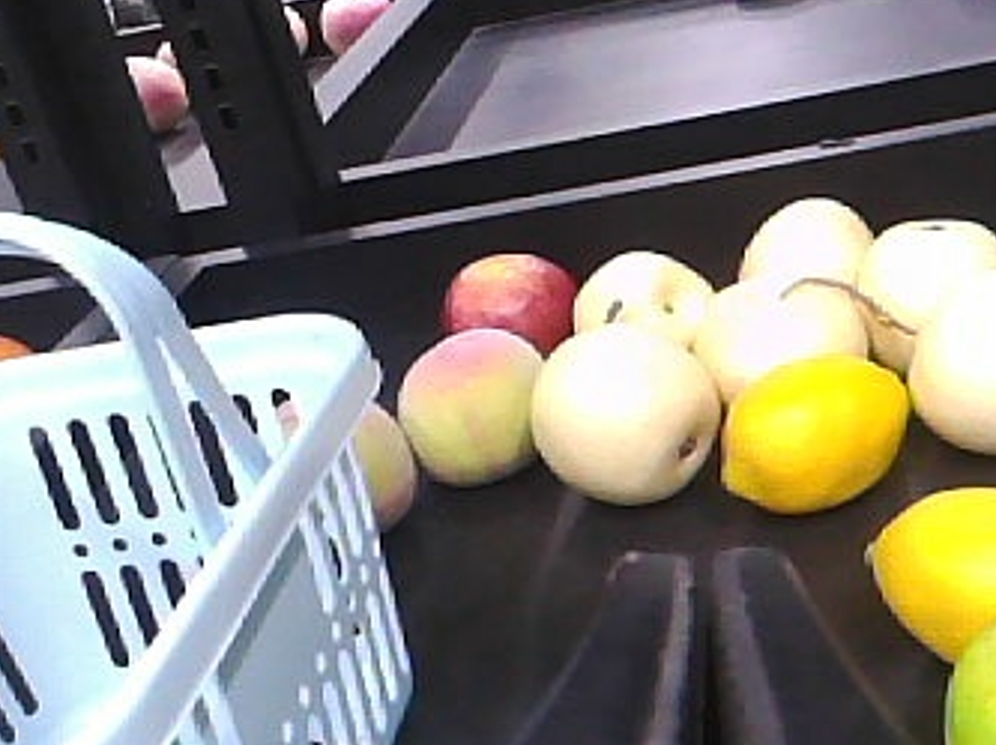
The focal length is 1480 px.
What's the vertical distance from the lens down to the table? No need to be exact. 36 centimetres.
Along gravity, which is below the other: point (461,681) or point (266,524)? Point (461,681).
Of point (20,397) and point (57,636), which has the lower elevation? Point (57,636).
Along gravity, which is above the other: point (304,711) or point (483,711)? Point (304,711).
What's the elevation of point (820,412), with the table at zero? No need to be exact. 5 centimetres.
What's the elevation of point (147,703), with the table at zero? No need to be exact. 15 centimetres.
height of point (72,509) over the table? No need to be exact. 9 centimetres.
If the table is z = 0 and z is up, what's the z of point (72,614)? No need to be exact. 5 centimetres.
